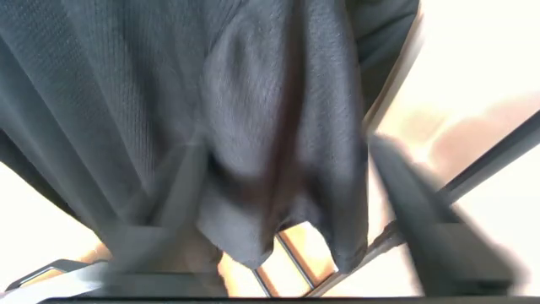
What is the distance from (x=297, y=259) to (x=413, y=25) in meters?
0.934

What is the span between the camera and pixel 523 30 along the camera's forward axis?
0.354 m

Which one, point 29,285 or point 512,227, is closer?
point 512,227

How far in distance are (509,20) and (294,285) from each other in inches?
39.31

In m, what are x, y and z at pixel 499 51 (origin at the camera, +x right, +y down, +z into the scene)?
(0.331, -0.145, 0.383)

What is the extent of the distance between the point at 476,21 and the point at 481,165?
0.236 meters

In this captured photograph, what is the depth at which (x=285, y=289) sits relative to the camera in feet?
3.400

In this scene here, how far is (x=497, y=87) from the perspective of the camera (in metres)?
0.401

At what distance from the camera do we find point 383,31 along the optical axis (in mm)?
420

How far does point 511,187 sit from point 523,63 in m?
0.184

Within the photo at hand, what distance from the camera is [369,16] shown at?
1.333 ft

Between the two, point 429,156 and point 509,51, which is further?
point 429,156

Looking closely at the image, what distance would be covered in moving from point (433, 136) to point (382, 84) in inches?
5.57

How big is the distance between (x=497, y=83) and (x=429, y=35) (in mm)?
128

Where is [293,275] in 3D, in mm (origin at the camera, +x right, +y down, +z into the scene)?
(97, 481, 1064)

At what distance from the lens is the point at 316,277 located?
1.062 meters

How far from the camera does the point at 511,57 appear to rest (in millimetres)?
377

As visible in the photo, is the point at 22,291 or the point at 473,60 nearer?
the point at 473,60

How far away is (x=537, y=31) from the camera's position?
348mm

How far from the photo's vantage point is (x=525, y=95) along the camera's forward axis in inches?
14.54

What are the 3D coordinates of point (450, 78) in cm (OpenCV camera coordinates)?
(29.2, -12.1, 43.0)
